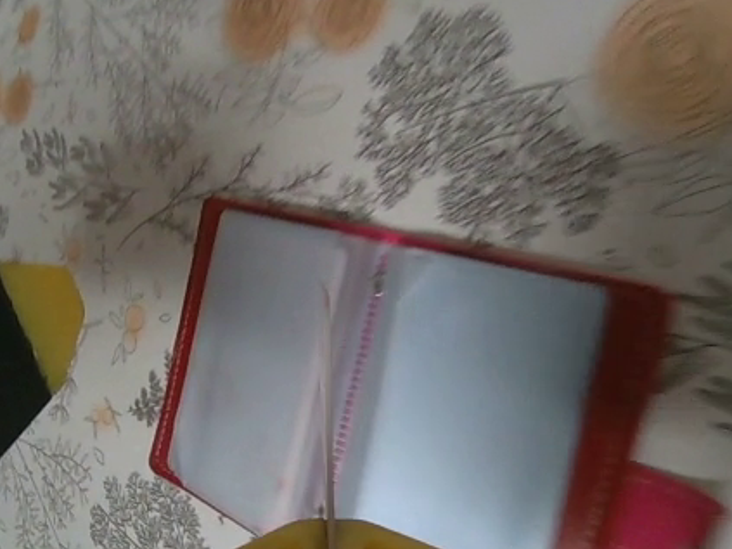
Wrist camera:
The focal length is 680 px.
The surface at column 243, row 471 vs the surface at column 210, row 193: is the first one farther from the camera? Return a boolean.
False
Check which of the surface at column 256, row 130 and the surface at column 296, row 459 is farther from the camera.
The surface at column 256, row 130
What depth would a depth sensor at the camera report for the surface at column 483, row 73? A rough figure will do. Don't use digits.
Nineteen centimetres
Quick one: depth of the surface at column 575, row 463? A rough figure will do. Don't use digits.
Sixteen centimetres
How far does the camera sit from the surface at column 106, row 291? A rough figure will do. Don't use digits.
Twenty-eight centimetres
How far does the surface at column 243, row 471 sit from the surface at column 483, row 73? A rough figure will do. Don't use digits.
Fourteen centimetres
